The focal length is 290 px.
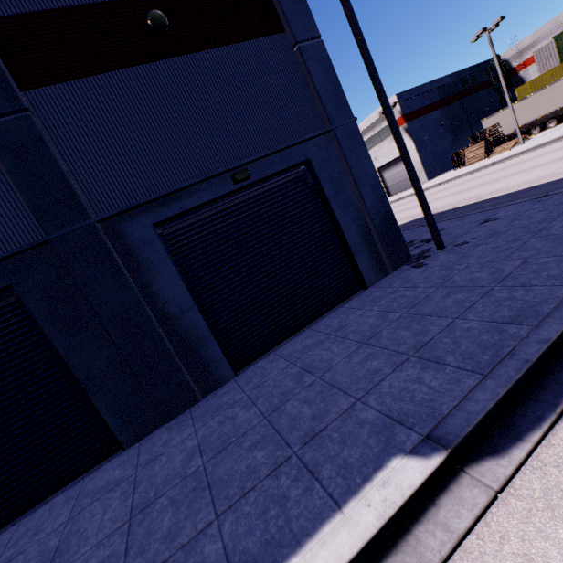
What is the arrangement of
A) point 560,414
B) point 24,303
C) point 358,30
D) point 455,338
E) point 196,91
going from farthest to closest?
point 358,30 → point 196,91 → point 24,303 → point 455,338 → point 560,414

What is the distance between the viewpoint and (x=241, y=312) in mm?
8258

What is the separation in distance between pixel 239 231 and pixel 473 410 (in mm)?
6641

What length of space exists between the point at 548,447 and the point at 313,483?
8.26 ft

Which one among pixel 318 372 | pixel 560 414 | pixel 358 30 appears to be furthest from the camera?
pixel 358 30

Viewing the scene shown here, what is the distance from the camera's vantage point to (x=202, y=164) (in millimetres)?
7621

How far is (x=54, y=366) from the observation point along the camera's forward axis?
257 inches

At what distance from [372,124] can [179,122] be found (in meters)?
39.4

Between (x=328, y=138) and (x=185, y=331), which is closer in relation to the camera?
(x=185, y=331)

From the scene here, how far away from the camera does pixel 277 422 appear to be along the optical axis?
4.98 metres

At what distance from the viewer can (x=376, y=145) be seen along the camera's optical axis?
41.0m

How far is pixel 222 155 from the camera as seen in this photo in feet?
25.7

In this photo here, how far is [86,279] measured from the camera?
20.9 ft

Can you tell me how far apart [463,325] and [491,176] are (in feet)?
65.4

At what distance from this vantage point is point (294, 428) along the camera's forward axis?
15.2 ft

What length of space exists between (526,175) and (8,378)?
21.8m

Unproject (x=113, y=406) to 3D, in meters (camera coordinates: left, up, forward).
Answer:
(3.89, -2.90, 6.67)

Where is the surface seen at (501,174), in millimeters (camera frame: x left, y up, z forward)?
(-14101, 6871, 19131)

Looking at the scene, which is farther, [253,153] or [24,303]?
[253,153]

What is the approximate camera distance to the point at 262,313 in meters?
8.50

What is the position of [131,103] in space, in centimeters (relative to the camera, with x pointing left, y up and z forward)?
(360, 424, 701)

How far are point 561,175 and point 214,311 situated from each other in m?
15.0

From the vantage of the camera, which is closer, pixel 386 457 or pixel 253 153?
pixel 386 457
